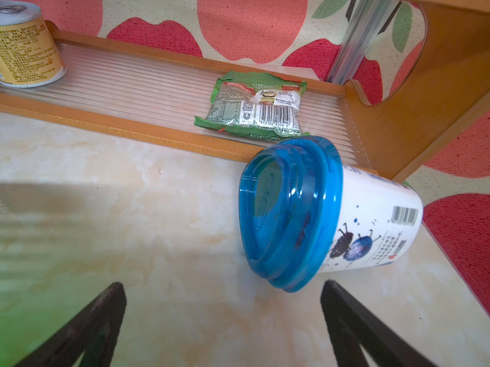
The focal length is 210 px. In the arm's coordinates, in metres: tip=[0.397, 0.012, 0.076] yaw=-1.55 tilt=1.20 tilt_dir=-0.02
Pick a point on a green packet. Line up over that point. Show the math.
Green packet: pixel (254, 100)
Going straight down, the gripper lands at: (211, 320)
Error right in the picture ≈ 0.040 m
Error up in the picture ≈ 0.201 m
Picture right, in the arm's axes = (cos(yaw), sin(yaw)) = (cos(-1.55), sin(-1.55)) = (0.021, -1.000)
Picture up, in the arm's axes = (-sin(yaw), cos(yaw)) = (1.000, 0.021)
Move = error right × picture right + error up × picture up = 0.040 × (0.021, -1.000) + 0.201 × (1.000, 0.021) = (0.202, -0.036) m
Target = tip + move = (0.397, 0.012) + (0.202, -0.036) = (0.599, -0.024) m
Length of the move = √(0.202² + (-0.036)²) = 0.205 m
Lined up already (within 0.02 m)? 0.205 ≥ 0.02, so no
